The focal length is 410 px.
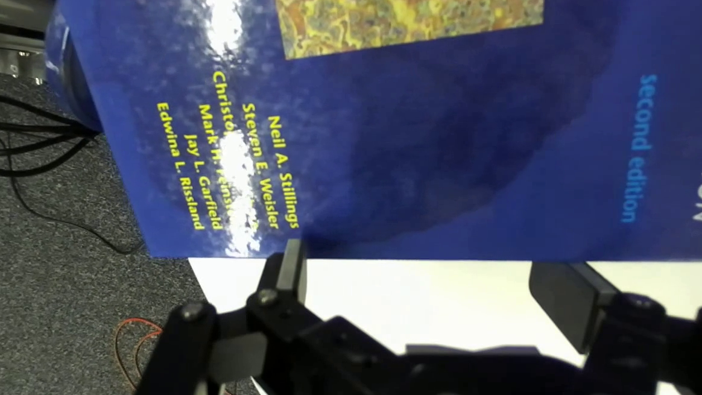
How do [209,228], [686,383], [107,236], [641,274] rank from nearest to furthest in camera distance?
[686,383]
[209,228]
[641,274]
[107,236]

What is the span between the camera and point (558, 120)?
0.390 ft

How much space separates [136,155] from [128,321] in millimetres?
1180

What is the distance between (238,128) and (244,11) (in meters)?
0.035

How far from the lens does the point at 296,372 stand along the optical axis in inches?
3.75

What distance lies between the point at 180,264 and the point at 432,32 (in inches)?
42.47

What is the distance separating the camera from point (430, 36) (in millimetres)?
116

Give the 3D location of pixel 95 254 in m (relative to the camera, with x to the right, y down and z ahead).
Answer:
(-0.695, 0.156, 1.097)

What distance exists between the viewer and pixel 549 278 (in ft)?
0.484

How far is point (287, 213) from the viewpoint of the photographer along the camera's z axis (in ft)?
0.477

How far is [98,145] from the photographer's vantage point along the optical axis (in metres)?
1.023

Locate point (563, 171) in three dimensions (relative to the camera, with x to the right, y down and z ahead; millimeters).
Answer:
(62, -8, 124)

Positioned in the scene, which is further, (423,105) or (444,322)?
(444,322)

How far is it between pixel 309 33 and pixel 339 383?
0.094m

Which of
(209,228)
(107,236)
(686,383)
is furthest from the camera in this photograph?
(107,236)

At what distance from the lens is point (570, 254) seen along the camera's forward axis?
0.436 ft

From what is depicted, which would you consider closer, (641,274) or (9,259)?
(641,274)

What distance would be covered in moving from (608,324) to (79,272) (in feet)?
4.324

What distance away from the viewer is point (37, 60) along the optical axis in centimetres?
67.0

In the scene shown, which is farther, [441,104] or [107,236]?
[107,236]

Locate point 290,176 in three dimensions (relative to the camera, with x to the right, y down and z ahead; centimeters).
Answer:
(-2.1, -0.7, 14.0)

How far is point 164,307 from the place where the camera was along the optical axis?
43.26 inches

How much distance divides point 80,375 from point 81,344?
4.24 inches
